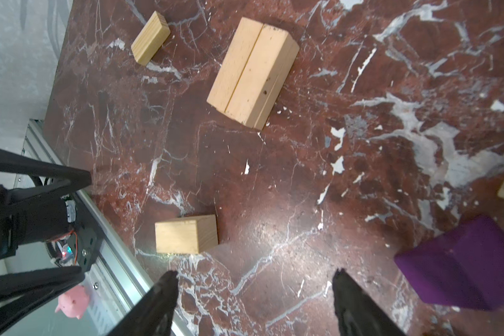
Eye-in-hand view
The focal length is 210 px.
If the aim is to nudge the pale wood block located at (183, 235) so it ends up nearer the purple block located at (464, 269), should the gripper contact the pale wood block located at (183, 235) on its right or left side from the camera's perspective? left
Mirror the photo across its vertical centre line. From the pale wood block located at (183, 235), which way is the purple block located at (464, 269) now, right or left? left
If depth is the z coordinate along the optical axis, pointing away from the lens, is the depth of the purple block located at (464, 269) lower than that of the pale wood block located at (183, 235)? yes
